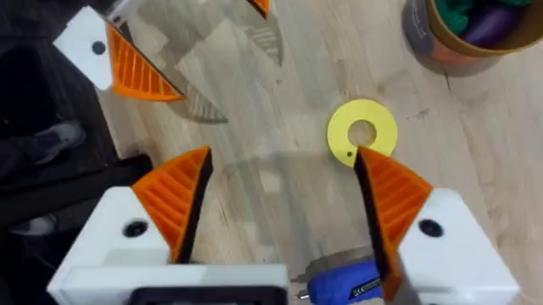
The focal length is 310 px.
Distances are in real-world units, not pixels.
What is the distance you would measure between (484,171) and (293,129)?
255 millimetres

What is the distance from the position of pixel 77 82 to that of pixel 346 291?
126.7 cm

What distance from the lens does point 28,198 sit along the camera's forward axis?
242 mm

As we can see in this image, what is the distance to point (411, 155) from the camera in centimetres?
40.8

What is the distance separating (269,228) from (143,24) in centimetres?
32.1

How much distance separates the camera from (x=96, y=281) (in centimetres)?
9.4

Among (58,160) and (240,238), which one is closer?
(240,238)

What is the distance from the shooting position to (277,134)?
0.413 m

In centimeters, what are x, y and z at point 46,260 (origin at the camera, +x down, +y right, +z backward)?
(45.1, -91.1, -123.6)

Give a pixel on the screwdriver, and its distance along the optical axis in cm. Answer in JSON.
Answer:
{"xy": [344, 284], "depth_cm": 37.4}

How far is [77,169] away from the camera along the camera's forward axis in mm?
1224

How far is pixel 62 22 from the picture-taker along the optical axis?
3.969 ft

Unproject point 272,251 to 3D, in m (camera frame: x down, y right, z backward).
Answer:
(0.140, -0.003, -0.418)

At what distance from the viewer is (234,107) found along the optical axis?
414mm

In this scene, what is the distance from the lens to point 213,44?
41.2cm

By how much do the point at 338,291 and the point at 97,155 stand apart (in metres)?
1.151

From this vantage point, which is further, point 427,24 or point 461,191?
point 461,191

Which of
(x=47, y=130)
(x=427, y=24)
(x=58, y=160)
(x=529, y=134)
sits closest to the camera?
(x=427, y=24)
